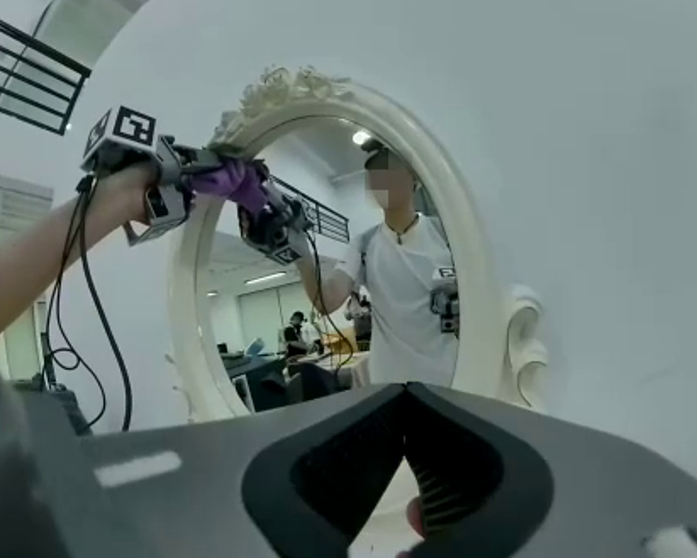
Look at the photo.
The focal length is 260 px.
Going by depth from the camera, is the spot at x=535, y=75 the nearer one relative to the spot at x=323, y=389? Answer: yes
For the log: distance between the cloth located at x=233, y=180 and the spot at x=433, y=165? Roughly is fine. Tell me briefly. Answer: It's about 324 mm.
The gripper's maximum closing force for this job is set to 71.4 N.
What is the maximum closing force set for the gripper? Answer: The maximum closing force is set to 71.4 N.
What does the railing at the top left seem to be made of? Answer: It seems to be made of dark painted metal.
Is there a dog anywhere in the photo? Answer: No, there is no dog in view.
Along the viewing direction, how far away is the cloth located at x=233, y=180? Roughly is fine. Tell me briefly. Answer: About 409 mm.
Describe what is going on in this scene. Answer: A person is reaching out to an oval mirror with a pale ornate frame, holding a purple cloth against it as if wiping the glass. The reflection shows the person in a white top, with other people and tables in the room behind. Dark gripper jaws fill the bottom of the view.
